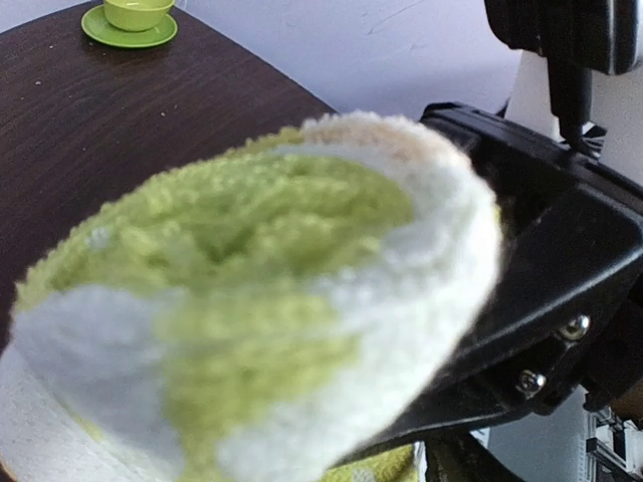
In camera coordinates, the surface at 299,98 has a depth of 50.4 cm.
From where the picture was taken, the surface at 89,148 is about 27.2 cm away.
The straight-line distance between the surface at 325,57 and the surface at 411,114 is 18.6 cm.
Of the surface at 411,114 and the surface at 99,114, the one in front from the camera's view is the surface at 99,114.
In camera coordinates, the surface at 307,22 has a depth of 50.0 cm.
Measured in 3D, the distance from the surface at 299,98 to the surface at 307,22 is 15.7 cm.
